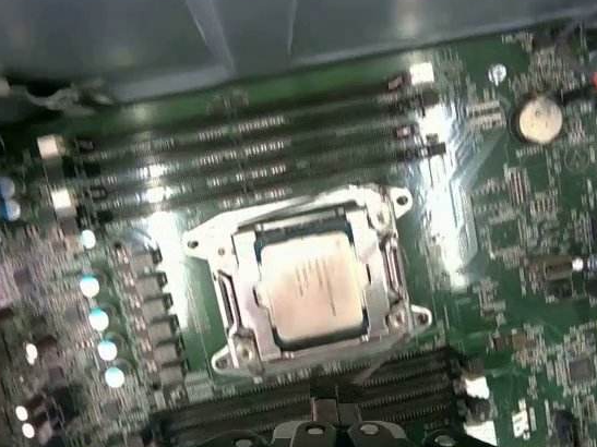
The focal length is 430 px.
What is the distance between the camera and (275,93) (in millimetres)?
188

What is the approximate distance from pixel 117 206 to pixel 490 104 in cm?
17.2

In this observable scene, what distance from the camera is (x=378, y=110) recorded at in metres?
0.189

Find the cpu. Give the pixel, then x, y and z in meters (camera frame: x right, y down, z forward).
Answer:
[310,290], at (0.005, 0.030, 0.190)

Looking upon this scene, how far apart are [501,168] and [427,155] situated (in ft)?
0.124

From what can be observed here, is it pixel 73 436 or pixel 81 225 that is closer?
pixel 81 225

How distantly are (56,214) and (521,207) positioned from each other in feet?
0.691

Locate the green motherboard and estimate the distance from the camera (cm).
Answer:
(517, 293), 20.4 cm

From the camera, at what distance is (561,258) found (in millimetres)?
192

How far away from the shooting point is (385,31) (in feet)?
0.539

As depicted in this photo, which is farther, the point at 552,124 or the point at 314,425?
the point at 552,124

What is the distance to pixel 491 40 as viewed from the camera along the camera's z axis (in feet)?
0.630

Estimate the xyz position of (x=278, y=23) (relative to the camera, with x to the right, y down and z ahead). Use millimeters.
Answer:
(-6, -62, 134)

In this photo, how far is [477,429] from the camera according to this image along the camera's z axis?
209mm

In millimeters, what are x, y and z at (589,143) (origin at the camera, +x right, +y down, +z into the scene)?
(137, -38, 199)

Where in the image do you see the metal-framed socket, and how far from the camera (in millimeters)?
(386, 257), 193 millimeters

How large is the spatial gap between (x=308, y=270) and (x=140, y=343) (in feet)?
0.275

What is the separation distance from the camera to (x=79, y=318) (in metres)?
0.193

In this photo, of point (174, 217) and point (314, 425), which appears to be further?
point (174, 217)

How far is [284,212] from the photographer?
0.630ft
